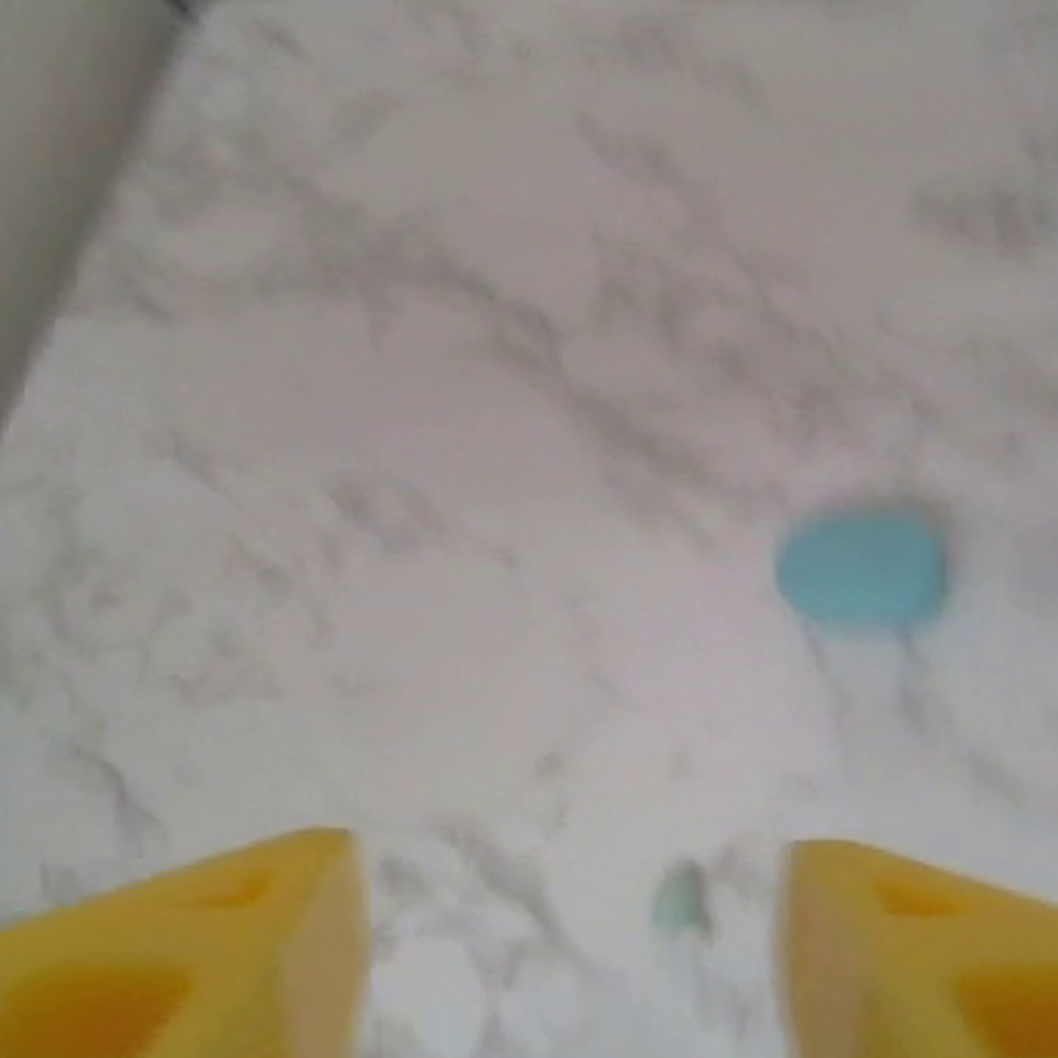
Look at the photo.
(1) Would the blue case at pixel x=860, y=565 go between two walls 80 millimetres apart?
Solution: Yes.
